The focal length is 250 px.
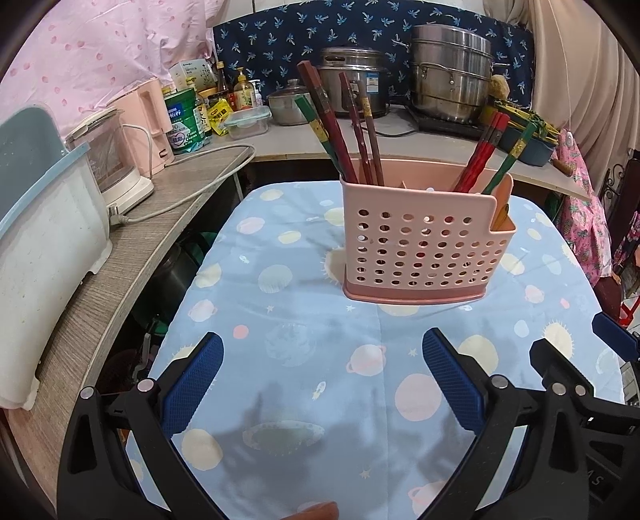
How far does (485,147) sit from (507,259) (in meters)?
0.203

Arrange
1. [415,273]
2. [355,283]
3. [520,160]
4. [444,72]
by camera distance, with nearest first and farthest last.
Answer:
[415,273], [355,283], [444,72], [520,160]

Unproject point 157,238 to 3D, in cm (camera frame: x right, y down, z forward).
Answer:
(-24.1, -3.1, 30.4)

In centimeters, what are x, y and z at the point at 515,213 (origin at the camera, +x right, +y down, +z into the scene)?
(39.7, -9.4, 38.2)

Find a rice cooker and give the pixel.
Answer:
(353,78)

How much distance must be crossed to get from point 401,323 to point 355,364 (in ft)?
0.227

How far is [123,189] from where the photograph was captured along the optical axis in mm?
376

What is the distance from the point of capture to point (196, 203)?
36.4 cm

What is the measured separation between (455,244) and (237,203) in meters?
0.566

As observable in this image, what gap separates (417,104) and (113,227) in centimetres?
89.5

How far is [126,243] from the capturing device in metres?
0.304

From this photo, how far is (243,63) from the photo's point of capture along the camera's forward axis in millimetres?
826

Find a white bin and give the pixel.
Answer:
(44, 248)

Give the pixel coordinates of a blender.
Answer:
(116, 160)

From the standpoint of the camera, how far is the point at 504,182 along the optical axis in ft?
0.681

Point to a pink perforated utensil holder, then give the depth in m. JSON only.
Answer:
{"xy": [424, 244], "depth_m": 0.216}

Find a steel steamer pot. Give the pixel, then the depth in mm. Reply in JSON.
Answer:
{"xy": [452, 76], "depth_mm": 473}

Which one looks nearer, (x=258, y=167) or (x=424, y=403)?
(x=424, y=403)

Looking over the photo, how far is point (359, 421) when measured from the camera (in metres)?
0.187

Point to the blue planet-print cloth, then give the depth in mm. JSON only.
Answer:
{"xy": [304, 360], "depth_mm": 236}

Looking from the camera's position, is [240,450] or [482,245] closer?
[240,450]

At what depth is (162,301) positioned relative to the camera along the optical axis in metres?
0.464

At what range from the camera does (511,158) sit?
14.8 cm
